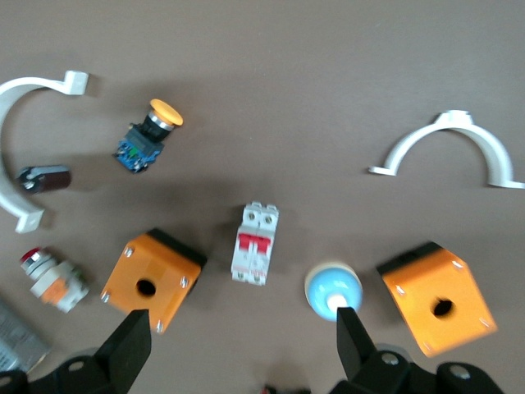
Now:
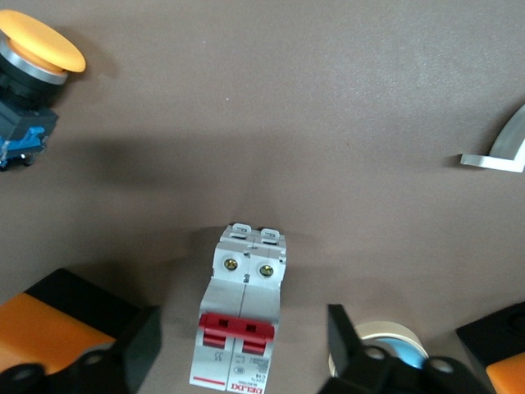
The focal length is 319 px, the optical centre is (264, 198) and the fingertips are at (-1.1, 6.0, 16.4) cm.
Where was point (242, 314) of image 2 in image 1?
[257, 234]
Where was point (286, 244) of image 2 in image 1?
[280, 215]
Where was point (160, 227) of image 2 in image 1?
[213, 205]
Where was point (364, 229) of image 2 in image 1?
[322, 208]
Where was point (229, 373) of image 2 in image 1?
[250, 265]
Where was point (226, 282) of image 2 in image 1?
[249, 225]
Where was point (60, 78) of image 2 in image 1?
[171, 127]
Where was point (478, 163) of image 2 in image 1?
[377, 171]
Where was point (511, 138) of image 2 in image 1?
[391, 157]
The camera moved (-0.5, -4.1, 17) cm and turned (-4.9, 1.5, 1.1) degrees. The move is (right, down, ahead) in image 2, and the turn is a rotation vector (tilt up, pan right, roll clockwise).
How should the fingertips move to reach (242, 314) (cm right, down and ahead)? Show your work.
Same point in image 1: (257, 234)
Lens distortion: small
With the camera's turn undone = (257, 234) rotated by (4.9, -1.5, -1.1) degrees = (249, 207)
Disparity in y = 207 - 314 = -107 px
Pixels from centre = 207 - 198 = 9 px
Depth = (focal length × move down - pixels from centre × move ahead) / disparity = (319 × (-4.1) - 9 × 17) / (-107) = (-1307.9 - 153) / (-107) = -1460.9 / (-107) = 13.7 cm
Right of the camera = (x - centre x) × depth / focal length = (242 - 264) × 13.7 / 319 = -0.9 cm
Down from the camera = (y - centre y) × depth / focal length = (314 - 198) × 13.7 / 319 = 5.0 cm
Offset = (right, down, depth) - fingertips = (-0.9, 5.0, 13.7) - (-1.1, 6.0, 16.4) = (0.2, -1.0, -2.7) cm
Between the fingers? maybe
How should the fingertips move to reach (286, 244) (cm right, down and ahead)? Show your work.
Same point in image 1: (280, 215)
Lens distortion: small
With the camera's turn undone = (280, 215) rotated by (4.9, -1.5, -1.1) degrees = (272, 187)
Disparity in y = 187 - 244 = -57 px
Pixels from centre = 187 - 198 = -11 px
Depth = (focal length × move down - pixels from centre × move ahead) / disparity = (319 × (-4.1) - (-11) × 17) / (-57) = (-1307.9 - (-187)) / (-57) = -1120.9 / (-57) = 19.7 cm
Right of the camera = (x - centre x) × depth / focal length = (286 - 264) × 19.7 / 319 = 1.4 cm
Down from the camera = (y - centre y) × depth / focal length = (244 - 198) × 19.7 / 319 = 2.8 cm
Offset = (right, down, depth) - fingertips = (1.4, 2.8, 19.7) - (-1.1, 6.0, 16.4) = (2.5, -3.2, 3.3) cm
Between the fingers? no
